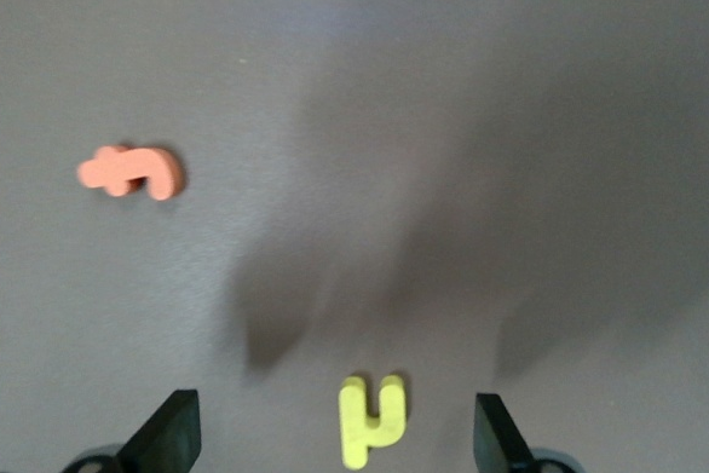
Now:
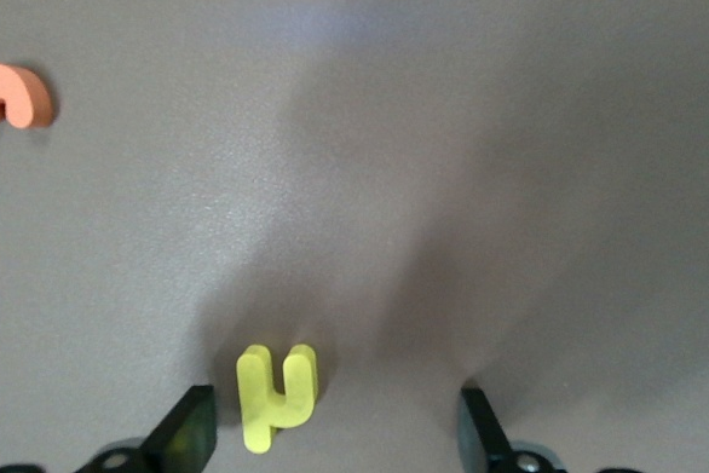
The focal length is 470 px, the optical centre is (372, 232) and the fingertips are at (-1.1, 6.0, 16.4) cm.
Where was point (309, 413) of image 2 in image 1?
[401, 433]
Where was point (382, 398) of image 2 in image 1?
[460, 418]
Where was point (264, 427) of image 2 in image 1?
[361, 447]
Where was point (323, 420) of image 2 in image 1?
[411, 438]
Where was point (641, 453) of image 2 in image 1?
[665, 461]
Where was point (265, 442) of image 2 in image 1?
[362, 459]
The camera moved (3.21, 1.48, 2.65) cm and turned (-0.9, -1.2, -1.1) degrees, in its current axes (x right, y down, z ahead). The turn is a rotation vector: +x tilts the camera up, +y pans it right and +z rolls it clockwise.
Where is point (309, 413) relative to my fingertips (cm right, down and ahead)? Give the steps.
Same point in image 1: (401, 433)
Lens distortion: small
Without the rotation = (401, 433) rotated by (0.9, 1.2, 1.1) degrees = (407, 425)
Shift in x = 407 − 309 = 98 px
Pixels from centre = 407 − 372 = 35 px
Depth = (focal length × move right − pixels from centre × move ahead) ÷ shift = (470 × 3.21 − 35 × 2.65) ÷ 98 = (1508.7 − 92.75) ÷ 98 = 1415.95 ÷ 98 = 14.4 cm
Right of the camera = (x − centre x) × depth ÷ focal length = (309 − 372) × 14.4 ÷ 470 = -1.9 cm
Down from the camera = (y − centre y) × depth ÷ focal length = (413 − 232) × 14.4 ÷ 470 = 5.5 cm
Offset = (right, down, depth) − fingertips = (-1.9, 5.5, 14.4) − (-1.1, 6.0, 16.4) = (-0.8, -0.5, -2.0) cm
Between the fingers? yes
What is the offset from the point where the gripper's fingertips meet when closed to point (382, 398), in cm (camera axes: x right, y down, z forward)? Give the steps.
Same point in image 1: (460, 418)
Lens distortion: small
Without the rotation = (460, 418) rotated by (0.9, 1.2, 1.1) degrees = (466, 412)
Shift in x = 466 − 382 = 84 px
Pixels from centre = 466 − 372 = 94 px
Depth = (focal length × move right − pixels from centre × move ahead) ÷ shift = (470 × 3.21 − 94 × 2.65) ÷ 84 = (1508.7 − 249.1) ÷ 84 = 1259.6 ÷ 84 = 15.0 cm
Right of the camera = (x − centre x) × depth ÷ focal length = (382 − 372) × 15.0 ÷ 470 = 0.3 cm
Down from the camera = (y − centre y) × depth ÷ focal length = (398 − 232) × 15.0 ÷ 470 = 5.3 cm
Offset = (right, down, depth) − fingertips = (0.3, 5.3, 15.0) − (-1.1, 6.0, 16.4) = (1.4, -0.7, -1.4) cm
Between the fingers? yes
